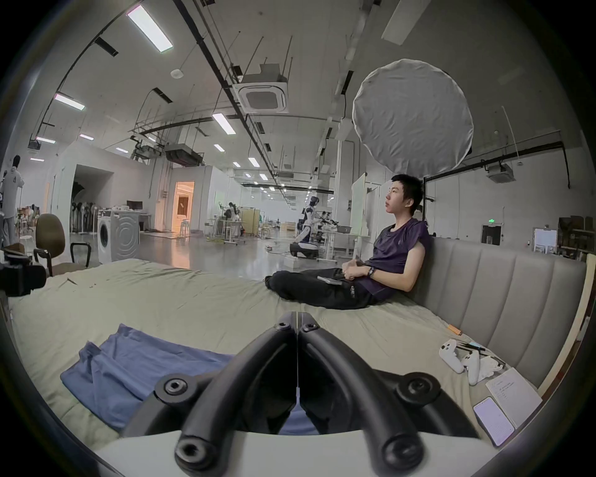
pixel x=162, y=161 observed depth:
5.538 meters
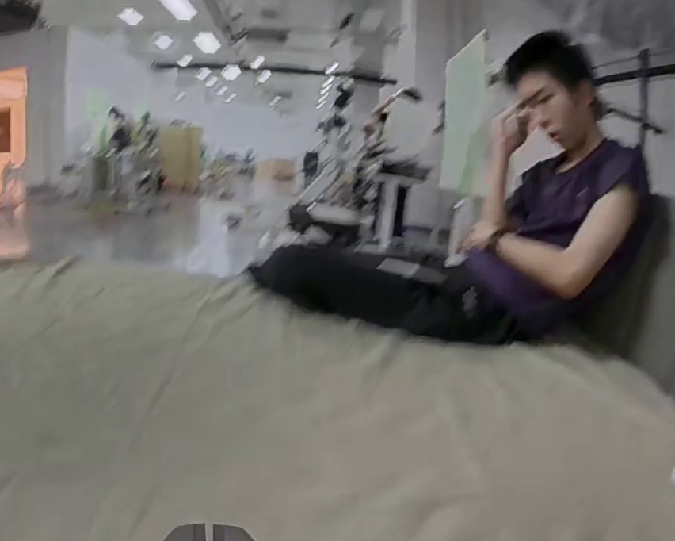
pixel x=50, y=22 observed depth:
5.814 meters
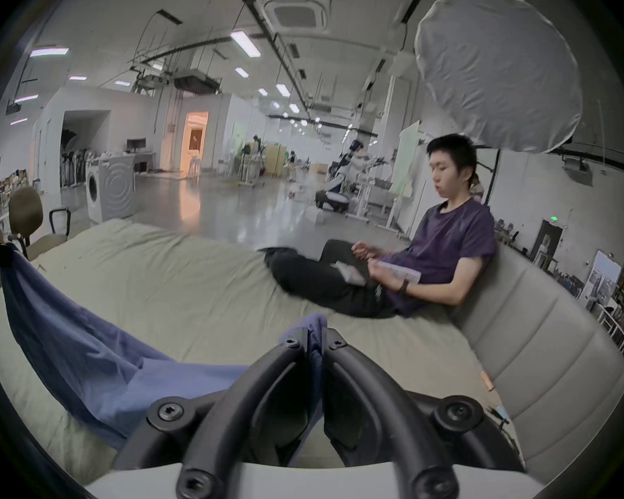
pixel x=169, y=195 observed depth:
3.431 meters
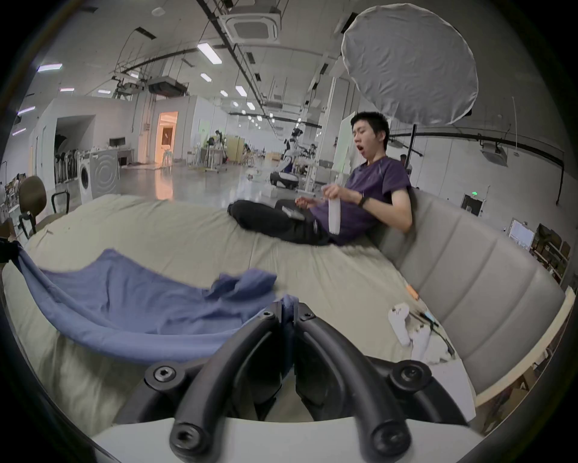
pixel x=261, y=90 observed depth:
5.544 meters
